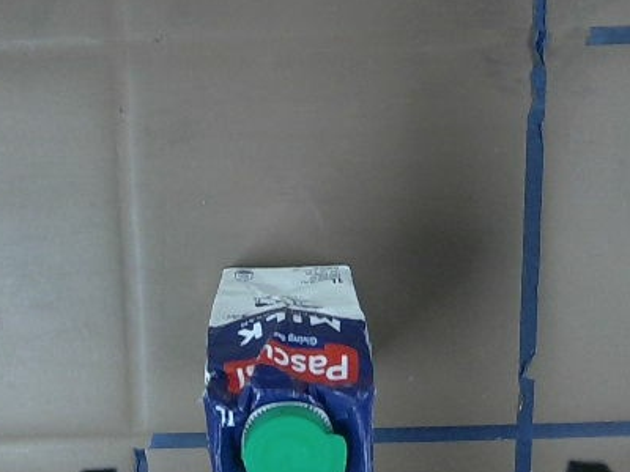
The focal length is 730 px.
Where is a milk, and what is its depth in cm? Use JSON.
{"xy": [289, 457], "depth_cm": 24.5}
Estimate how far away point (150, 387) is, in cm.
44.2
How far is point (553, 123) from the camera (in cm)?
41.4
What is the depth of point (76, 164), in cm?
41.8
